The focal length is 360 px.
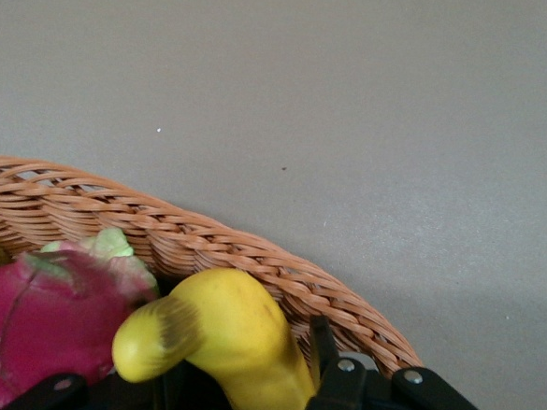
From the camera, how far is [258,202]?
0.755 ft

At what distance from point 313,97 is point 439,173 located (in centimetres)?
9.7

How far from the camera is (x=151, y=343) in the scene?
0.102m

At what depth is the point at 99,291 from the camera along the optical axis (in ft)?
0.458

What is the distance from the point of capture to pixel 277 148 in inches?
9.30

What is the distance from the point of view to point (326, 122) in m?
0.240

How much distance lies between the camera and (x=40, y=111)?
23.5 centimetres

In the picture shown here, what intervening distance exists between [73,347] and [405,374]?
11.0cm

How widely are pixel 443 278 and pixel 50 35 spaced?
0.306 metres

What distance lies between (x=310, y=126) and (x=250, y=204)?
0.065m

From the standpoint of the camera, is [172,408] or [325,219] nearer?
[172,408]

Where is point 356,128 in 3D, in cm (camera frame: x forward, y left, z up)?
(24.0, -5.5, 5.1)

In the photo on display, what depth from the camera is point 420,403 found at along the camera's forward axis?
0.095 metres

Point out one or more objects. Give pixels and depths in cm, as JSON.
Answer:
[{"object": "banana", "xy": [230, 345], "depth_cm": 11.7}]

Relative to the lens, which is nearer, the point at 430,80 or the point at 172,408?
the point at 172,408

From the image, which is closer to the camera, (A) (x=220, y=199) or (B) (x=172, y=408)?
(B) (x=172, y=408)

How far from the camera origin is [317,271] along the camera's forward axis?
6.40 inches

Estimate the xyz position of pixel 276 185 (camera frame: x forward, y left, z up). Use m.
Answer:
(0.232, -0.002, 0.013)
